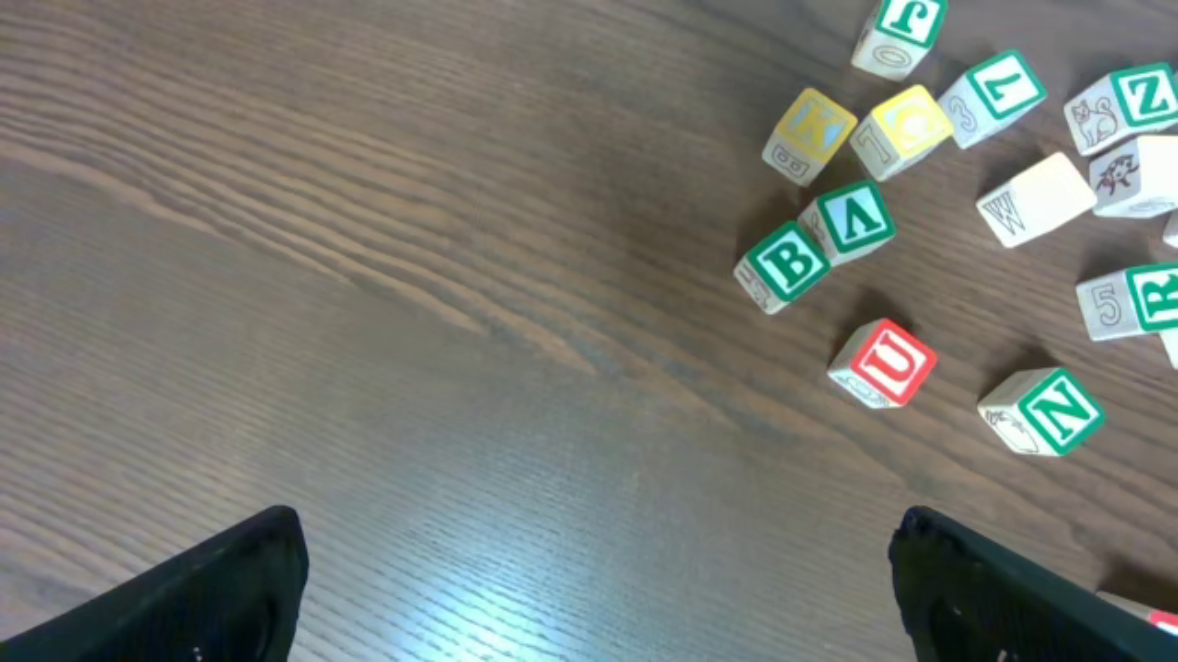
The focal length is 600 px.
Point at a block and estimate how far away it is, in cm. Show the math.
Pixel: (1044, 195)
Edge pixels: (1020, 173), (1052, 229)
Span in pixels = √((1052 - 1020)² + (229 - 173)²) = 64 px
Real span ≈ 3.0 cm
Depth = focal length · real span / span in pixels = 600 · 3.0 / 64 = 28.1 cm
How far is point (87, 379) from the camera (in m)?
0.313
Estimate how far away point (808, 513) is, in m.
0.290
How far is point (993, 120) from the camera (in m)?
0.285
